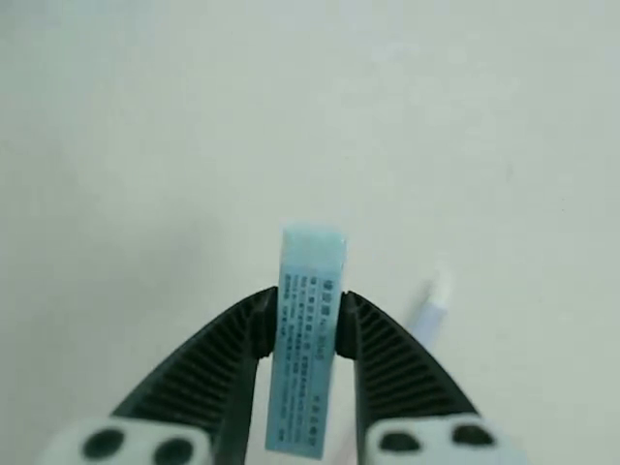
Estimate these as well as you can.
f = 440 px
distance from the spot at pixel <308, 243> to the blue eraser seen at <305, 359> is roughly 3.6 centimeters
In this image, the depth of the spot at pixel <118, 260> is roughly 24.0 centimeters.
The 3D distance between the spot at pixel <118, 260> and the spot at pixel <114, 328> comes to 3.7 centimeters.
